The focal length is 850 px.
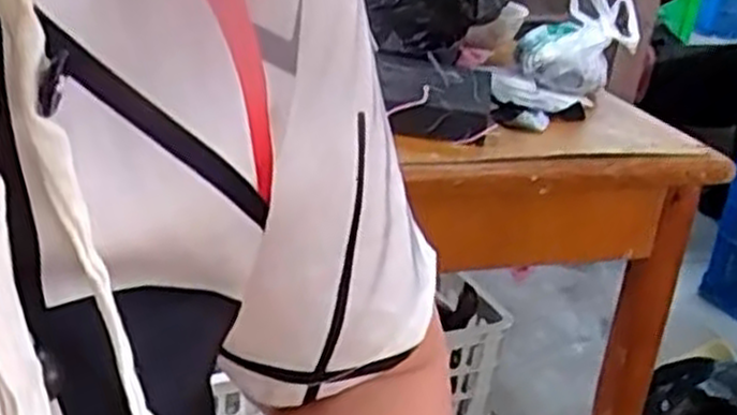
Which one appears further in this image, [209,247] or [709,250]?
[709,250]

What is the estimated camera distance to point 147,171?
215 mm

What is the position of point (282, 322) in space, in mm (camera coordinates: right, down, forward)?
(-31, 41, 308)

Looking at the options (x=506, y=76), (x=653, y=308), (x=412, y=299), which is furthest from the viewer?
(x=506, y=76)

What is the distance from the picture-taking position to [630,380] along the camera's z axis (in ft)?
3.046

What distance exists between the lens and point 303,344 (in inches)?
12.65

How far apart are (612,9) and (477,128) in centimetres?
29.4

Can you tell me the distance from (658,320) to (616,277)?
77.2 centimetres

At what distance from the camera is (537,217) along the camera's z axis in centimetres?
82.6

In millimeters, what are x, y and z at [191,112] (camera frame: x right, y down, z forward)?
(-44, -23, 218)

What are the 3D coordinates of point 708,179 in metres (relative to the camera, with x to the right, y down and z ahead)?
(0.350, -0.029, 0.862)

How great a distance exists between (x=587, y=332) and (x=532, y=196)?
3.071 feet

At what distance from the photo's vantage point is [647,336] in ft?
2.957

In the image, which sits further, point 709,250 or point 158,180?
point 709,250

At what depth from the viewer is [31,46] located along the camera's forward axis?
0.190 m

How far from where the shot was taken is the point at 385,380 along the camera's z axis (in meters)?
0.348

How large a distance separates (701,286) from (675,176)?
1.088 meters

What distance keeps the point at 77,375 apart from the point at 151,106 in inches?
2.74

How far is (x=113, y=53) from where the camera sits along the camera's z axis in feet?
0.689

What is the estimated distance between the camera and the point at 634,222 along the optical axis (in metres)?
0.848

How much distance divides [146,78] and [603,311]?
1.558 meters

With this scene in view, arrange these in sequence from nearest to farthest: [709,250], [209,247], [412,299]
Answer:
[209,247] < [412,299] < [709,250]
